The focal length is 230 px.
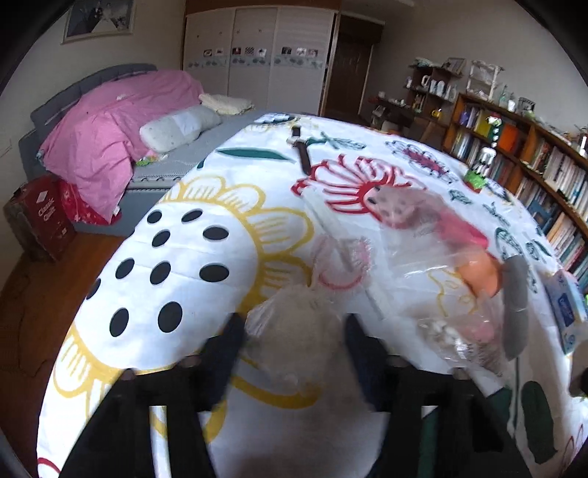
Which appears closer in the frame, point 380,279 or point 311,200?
point 380,279

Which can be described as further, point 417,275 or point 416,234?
point 416,234

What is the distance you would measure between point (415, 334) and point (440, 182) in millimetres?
293

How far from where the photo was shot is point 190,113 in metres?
1.13

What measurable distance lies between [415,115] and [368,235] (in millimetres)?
1822

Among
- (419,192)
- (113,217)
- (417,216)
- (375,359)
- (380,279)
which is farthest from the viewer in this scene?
(113,217)

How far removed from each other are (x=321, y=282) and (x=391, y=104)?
248.7cm

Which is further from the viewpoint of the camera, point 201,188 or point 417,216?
point 201,188

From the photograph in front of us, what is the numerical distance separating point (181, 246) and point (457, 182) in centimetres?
44.7

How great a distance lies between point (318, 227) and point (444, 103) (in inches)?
92.58

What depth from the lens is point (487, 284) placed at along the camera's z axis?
141 millimetres

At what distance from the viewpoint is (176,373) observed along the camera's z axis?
2.69 inches

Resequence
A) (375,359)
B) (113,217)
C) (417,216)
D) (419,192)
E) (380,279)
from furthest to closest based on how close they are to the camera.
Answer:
(113,217)
(419,192)
(417,216)
(380,279)
(375,359)

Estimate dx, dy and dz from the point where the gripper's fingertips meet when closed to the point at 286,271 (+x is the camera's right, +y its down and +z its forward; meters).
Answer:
(-0.006, -0.027, 0.023)

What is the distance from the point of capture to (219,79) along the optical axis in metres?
2.52

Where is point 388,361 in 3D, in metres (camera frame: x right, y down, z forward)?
(0.036, 0.040, 0.077)

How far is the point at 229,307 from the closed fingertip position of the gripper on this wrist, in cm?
4.0

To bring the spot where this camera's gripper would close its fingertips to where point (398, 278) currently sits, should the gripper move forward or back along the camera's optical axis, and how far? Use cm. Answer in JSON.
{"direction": "forward", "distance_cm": 3.0}

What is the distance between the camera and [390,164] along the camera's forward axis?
0.31 m

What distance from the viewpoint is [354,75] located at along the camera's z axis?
3.67 metres

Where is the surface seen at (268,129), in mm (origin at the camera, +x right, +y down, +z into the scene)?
(-48, -230, 355)

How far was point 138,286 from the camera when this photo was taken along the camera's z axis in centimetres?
12.9

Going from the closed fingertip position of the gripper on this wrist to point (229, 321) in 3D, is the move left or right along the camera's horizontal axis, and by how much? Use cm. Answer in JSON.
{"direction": "left", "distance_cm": 3.2}

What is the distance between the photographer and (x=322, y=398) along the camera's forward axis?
0.10m

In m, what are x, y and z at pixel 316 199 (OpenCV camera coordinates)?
(0.020, -0.057, 0.214)

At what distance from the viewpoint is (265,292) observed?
5.55 inches

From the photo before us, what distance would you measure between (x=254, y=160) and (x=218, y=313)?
20.3 cm
